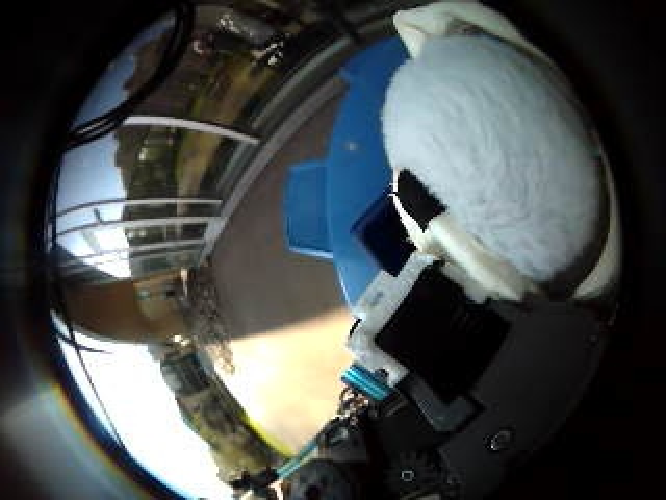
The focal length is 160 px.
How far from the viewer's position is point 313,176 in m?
0.746

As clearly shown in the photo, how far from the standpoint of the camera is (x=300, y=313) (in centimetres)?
159.2

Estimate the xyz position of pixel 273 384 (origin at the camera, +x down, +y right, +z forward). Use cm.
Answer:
(282.0, -119.7, 244.0)

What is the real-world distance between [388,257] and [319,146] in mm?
1325

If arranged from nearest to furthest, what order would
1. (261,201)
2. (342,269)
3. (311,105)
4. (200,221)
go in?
(342,269) < (311,105) < (261,201) < (200,221)

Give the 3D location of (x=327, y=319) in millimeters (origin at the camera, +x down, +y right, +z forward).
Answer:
(686, -43, 1395)

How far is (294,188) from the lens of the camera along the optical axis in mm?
810

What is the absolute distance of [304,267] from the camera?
1.468 metres

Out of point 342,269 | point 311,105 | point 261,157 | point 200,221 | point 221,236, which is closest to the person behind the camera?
point 342,269

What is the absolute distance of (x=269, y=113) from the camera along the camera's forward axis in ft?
3.780

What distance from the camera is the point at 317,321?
1472 mm

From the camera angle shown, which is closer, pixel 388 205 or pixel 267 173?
pixel 388 205

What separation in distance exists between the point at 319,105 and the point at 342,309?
1.789m

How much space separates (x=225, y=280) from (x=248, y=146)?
2.573 m

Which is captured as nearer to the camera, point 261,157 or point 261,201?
point 261,157

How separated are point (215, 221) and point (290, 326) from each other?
6.467ft

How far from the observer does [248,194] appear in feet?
6.249

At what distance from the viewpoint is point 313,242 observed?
0.782 meters

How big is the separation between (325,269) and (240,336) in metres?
3.079

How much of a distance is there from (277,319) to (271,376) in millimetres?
1708

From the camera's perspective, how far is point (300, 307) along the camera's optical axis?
158.0 cm

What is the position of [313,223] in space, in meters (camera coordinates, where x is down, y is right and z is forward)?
(-0.110, -0.095, 0.777)

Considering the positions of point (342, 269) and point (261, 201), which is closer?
point (342, 269)
